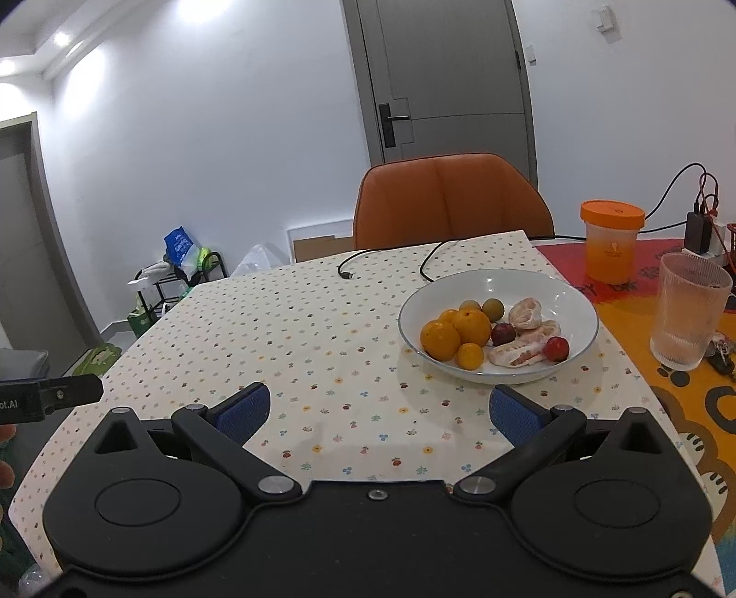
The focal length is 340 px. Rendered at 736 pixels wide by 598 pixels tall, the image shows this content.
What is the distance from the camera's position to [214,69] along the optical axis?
1.393 m

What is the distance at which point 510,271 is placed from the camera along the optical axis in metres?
0.398

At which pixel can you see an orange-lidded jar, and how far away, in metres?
[610, 248], 0.382 metres

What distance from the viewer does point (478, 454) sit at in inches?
8.86

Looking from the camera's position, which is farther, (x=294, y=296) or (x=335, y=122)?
(x=335, y=122)

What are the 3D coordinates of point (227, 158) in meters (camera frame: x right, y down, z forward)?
(-0.825, -0.796, 1.632)

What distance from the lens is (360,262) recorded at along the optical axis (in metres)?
0.600

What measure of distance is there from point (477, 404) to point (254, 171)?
1.771m

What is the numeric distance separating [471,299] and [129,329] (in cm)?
276.8

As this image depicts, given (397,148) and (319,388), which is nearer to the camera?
(319,388)

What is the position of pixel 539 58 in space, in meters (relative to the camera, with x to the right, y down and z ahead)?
(0.734, -1.120, 1.144)

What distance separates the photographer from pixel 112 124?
149.6 cm

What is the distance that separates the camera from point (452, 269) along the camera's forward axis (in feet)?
1.662

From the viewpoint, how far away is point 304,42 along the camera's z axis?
1341 mm

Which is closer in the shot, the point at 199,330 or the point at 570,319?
the point at 570,319

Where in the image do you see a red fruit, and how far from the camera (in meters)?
(557, 349), 0.266 meters

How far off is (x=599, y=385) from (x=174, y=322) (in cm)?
60.7

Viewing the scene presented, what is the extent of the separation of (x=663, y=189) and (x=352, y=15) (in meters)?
1.556

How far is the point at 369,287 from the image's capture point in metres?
0.506
